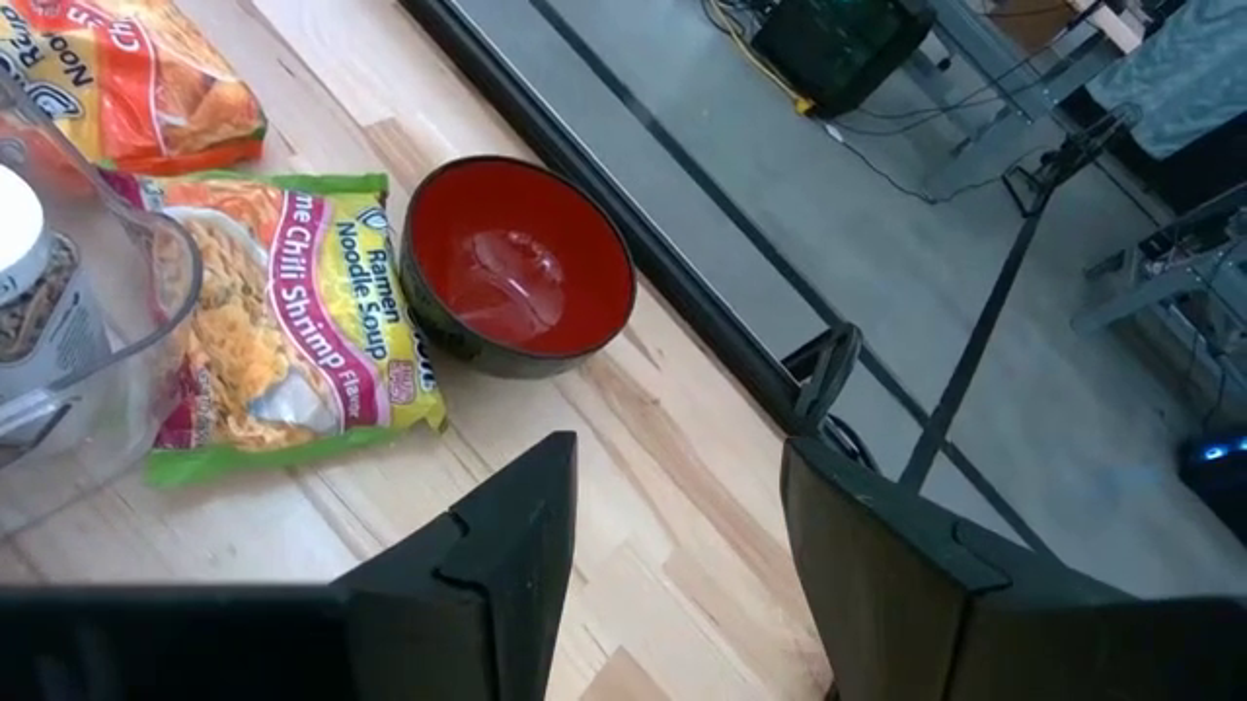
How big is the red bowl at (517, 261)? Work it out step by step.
True size ≈ 11.2 cm
Opposite edges: (407, 216), (624, 324)
Size in pixels = √((624 − 407)² + (324 − 216)²) = 242 px
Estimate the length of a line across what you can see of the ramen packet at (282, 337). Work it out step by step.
True size ≈ 12.8 cm
Opposite edges: (261, 179), (299, 462)
Size in pixels = √((299 − 261)² + (462 − 179)²) = 286 px
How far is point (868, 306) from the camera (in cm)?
218.5
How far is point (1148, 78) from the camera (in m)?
3.28
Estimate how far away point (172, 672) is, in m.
0.04
